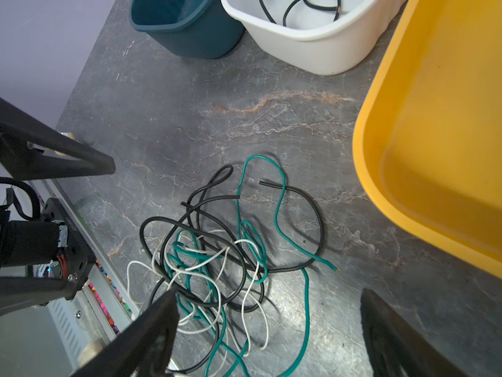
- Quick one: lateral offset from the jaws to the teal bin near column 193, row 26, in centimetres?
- left: 7.8 cm
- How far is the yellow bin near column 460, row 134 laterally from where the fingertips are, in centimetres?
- right: 14.1 cm
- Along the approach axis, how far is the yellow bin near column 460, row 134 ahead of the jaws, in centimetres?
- 8.7 cm
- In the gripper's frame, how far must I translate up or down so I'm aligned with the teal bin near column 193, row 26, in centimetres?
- up: 12.4 cm
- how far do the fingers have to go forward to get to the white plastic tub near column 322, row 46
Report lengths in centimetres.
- 12.7 cm
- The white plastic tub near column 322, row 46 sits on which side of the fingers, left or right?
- right
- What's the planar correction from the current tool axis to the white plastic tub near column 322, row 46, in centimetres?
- right: 4.4 cm / up: 10.1 cm
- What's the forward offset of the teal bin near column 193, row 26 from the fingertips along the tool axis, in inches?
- 8.4 in
